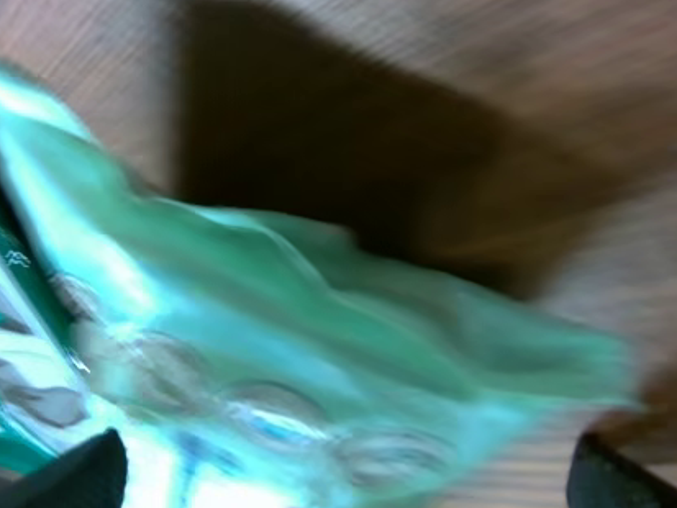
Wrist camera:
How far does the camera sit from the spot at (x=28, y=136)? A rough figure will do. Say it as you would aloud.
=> Four inches
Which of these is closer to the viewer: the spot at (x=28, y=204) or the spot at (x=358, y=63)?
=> The spot at (x=358, y=63)
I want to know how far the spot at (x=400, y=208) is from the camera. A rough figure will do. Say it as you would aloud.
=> Three inches
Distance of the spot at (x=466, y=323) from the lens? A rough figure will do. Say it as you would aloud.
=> Three inches
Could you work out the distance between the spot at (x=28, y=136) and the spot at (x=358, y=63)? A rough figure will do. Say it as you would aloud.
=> Three inches
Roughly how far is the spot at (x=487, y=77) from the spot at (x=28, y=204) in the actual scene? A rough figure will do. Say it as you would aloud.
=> Four inches
